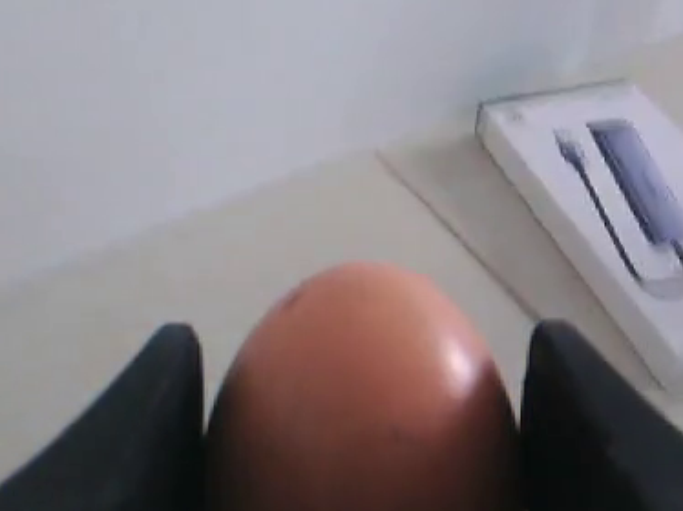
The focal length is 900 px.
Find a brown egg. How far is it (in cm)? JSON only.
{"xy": [362, 500], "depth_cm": 9.5}
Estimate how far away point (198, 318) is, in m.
0.465
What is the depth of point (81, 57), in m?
0.425
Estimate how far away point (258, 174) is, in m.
0.530
